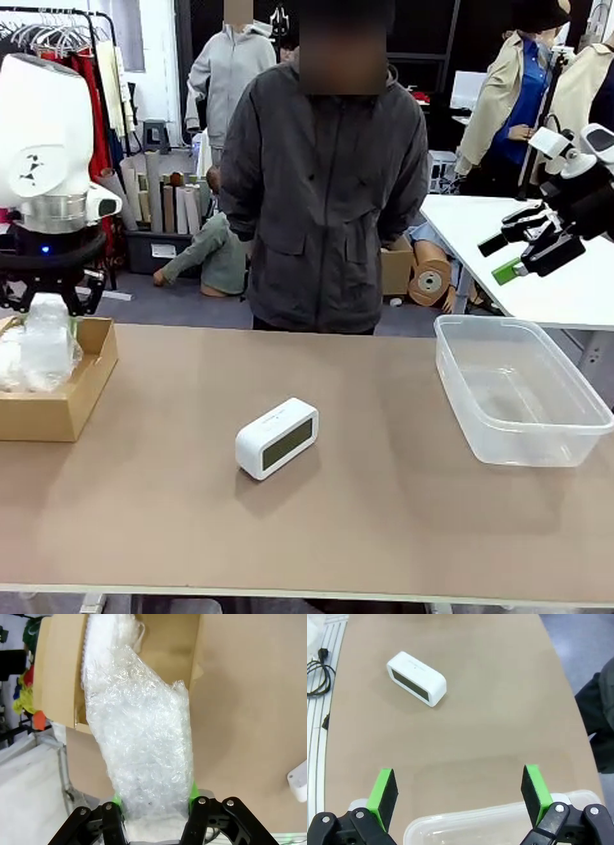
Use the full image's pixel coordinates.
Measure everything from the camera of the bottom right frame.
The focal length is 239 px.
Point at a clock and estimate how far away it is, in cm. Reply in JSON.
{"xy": [416, 678], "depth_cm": 48.2}
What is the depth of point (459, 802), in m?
0.43
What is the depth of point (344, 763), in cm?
46.9
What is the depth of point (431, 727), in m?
0.51
